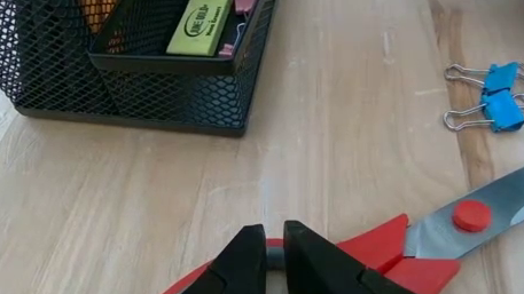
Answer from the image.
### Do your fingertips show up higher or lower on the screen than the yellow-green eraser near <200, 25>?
lower

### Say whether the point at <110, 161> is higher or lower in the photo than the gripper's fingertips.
higher

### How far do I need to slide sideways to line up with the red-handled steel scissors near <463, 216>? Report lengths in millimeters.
57 right

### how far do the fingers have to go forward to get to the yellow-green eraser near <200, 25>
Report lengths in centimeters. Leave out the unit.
10.3

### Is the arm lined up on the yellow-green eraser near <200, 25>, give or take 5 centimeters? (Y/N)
N

